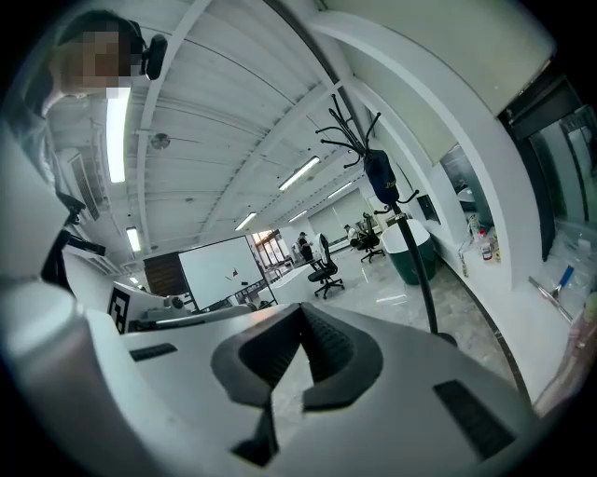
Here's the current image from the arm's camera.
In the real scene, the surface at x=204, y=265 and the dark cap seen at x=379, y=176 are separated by 2.45 m, point to point.
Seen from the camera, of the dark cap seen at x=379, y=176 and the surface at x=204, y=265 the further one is the surface at x=204, y=265.
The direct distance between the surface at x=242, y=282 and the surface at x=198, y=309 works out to 0.83 m.
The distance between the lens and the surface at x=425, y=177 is 1.02 m.
